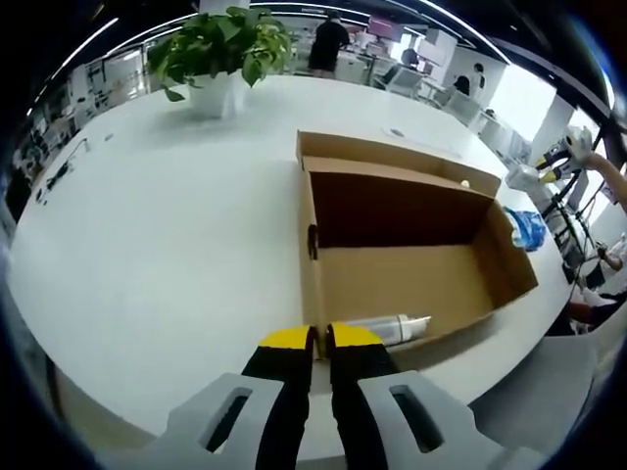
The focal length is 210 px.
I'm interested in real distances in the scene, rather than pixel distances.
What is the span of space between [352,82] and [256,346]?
324.5 centimetres

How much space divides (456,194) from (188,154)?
0.449 m

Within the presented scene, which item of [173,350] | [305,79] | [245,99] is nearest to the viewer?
[173,350]

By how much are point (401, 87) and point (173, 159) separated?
8.867 ft

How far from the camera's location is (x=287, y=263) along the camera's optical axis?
0.223 metres

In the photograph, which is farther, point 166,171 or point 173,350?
point 166,171

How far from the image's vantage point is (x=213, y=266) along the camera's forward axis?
20.5cm

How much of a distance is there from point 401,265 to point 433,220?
0.255 ft

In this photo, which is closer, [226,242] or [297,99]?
[226,242]

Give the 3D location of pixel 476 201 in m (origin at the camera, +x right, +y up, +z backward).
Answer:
(0.223, 0.046, -0.233)

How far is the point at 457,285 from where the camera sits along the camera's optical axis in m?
0.235

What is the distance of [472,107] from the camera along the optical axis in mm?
2265

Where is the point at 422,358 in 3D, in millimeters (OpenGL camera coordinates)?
(111, -137, -175)

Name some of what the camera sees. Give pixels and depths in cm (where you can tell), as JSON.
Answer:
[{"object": "potted green plant", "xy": [220, 54]}, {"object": "open brown cardboard shoe box", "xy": [402, 259], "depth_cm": 24.7}, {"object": "silver tube", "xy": [390, 328], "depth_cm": 16.5}, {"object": "white bench", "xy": [167, 225], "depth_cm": 22.2}]

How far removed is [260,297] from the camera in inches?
7.71

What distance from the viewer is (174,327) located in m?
0.156

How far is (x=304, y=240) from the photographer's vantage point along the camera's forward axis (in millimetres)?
178

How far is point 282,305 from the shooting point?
7.67 inches
